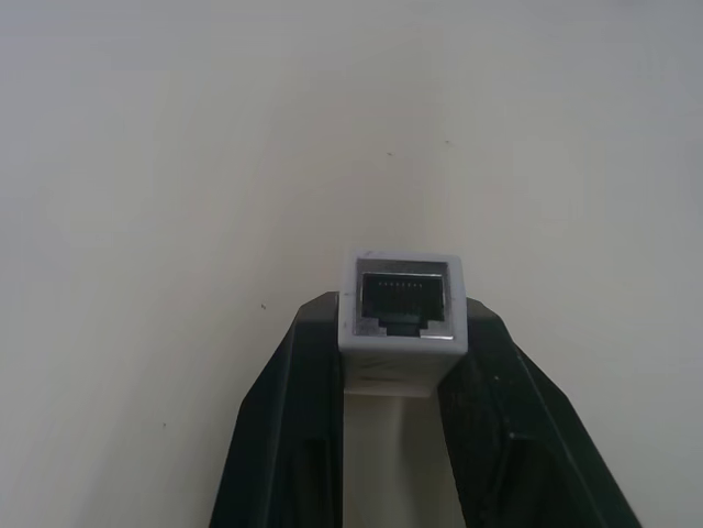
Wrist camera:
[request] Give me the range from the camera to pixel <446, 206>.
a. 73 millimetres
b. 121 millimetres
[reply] b
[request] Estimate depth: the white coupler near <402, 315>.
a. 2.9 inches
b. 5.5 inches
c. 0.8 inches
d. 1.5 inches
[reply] a
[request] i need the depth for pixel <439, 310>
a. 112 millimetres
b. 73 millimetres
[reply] b
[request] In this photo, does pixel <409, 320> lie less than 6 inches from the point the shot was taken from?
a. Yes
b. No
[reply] a
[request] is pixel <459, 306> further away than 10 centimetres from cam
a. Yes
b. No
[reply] b
